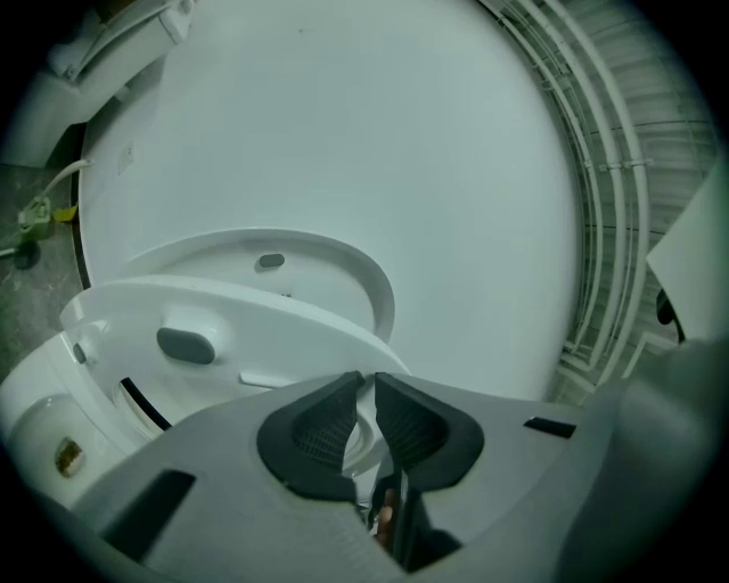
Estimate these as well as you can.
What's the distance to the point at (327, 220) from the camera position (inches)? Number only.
13.0
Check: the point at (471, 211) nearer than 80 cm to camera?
yes
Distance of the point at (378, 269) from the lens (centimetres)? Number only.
35.4
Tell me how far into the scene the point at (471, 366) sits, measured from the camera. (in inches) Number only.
22.5
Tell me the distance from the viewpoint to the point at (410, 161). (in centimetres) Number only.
34.5
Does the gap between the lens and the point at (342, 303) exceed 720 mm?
no
